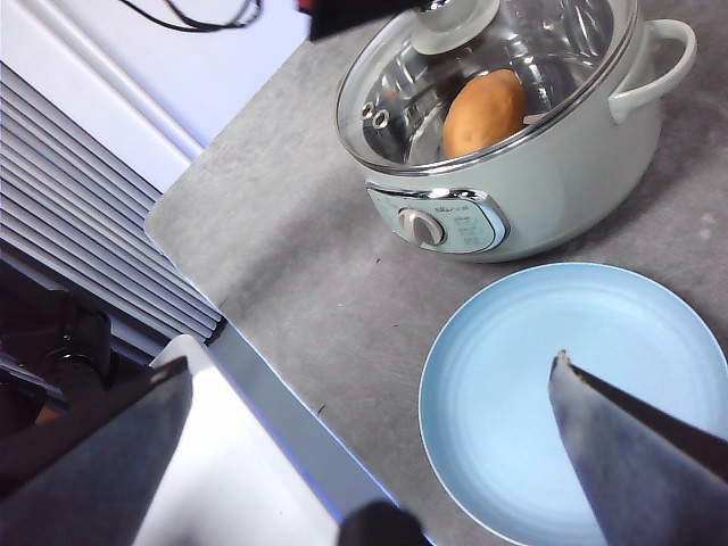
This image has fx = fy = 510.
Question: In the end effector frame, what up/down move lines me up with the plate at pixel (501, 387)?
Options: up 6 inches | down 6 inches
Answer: down 6 inches

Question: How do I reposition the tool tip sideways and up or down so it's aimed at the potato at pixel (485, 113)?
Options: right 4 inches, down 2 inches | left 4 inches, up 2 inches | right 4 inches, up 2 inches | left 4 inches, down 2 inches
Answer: right 4 inches, up 2 inches

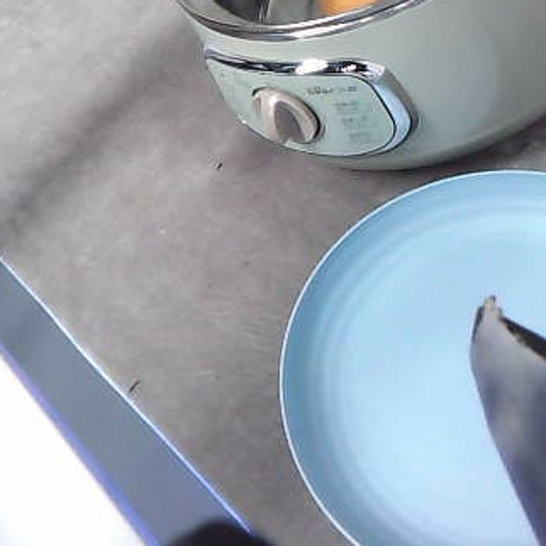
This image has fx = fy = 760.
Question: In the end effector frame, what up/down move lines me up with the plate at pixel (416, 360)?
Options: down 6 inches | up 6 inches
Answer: down 6 inches

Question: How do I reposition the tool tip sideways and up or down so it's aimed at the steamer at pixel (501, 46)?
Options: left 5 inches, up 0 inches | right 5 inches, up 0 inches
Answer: right 5 inches, up 0 inches

